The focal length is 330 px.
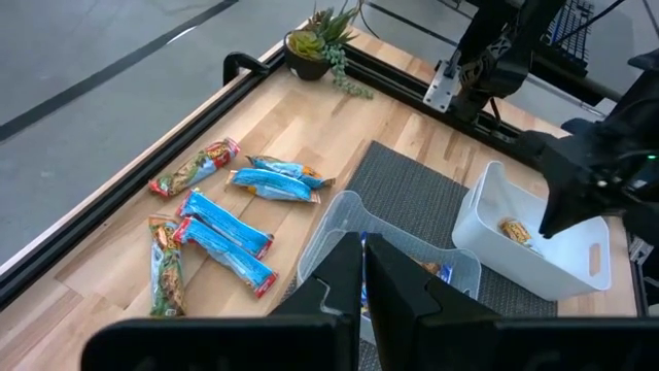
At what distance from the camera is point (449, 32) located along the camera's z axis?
275.0 centimetres

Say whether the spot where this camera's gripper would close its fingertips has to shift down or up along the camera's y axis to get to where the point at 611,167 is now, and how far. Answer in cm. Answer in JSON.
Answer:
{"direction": "up", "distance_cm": 3.9}

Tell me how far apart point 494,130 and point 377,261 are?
676 mm

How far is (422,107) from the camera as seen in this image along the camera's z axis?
66.6 cm

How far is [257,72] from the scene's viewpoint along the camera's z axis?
601 millimetres

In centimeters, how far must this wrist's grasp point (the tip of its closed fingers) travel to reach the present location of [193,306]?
33.4

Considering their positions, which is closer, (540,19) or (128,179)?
(128,179)

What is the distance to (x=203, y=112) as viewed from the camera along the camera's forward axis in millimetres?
525

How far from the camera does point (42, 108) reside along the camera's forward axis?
1.465m

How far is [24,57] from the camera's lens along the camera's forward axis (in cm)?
161.0

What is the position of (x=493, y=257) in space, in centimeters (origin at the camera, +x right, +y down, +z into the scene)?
(22.9, 9.7, 47.0)

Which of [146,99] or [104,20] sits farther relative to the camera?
[104,20]

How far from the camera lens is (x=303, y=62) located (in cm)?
60.3

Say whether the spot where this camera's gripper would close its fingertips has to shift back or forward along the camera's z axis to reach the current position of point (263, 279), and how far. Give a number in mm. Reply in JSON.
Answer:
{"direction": "forward", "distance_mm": 285}

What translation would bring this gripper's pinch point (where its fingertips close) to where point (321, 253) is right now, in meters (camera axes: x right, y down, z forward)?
(-0.024, 0.067, 0.337)

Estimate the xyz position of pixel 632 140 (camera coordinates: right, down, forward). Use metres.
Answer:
(0.296, -0.047, 0.325)

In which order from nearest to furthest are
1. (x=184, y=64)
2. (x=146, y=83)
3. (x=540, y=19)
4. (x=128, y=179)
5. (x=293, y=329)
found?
(x=293, y=329), (x=128, y=179), (x=540, y=19), (x=146, y=83), (x=184, y=64)

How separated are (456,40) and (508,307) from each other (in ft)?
8.936

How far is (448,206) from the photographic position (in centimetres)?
54.5

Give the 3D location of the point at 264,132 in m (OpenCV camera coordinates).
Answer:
(-0.112, -0.092, 0.548)

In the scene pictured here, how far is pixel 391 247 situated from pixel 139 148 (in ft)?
5.300

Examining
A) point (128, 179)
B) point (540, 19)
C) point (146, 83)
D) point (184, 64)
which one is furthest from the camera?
point (184, 64)

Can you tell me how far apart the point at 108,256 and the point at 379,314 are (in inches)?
16.15

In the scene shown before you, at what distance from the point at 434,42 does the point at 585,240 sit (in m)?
2.462

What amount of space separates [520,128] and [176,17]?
212.2 centimetres

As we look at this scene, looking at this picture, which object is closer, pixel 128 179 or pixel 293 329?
pixel 293 329

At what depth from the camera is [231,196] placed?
46.7 cm
